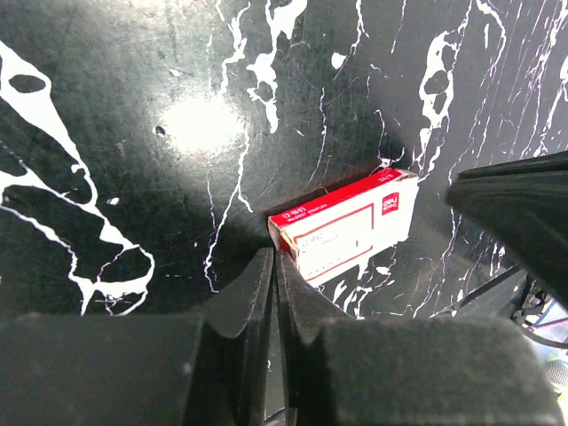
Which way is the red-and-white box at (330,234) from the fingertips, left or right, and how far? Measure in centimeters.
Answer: 2.4 cm to the right
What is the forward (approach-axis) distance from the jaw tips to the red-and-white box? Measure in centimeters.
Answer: 0.7 cm
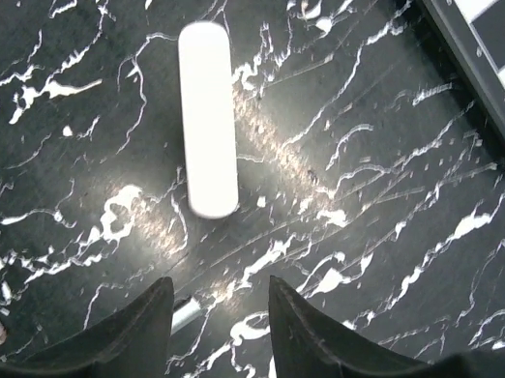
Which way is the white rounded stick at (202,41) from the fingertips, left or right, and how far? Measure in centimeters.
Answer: 1.0 cm to the left
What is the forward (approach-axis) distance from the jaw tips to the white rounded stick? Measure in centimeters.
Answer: 12.4 cm
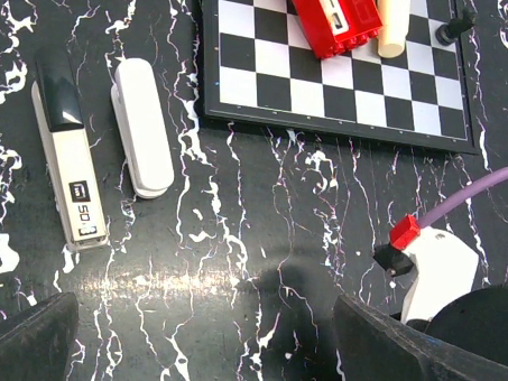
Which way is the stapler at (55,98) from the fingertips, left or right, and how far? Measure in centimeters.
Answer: 11.2 cm to the left
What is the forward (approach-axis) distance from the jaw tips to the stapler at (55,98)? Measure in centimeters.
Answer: 20.9 cm
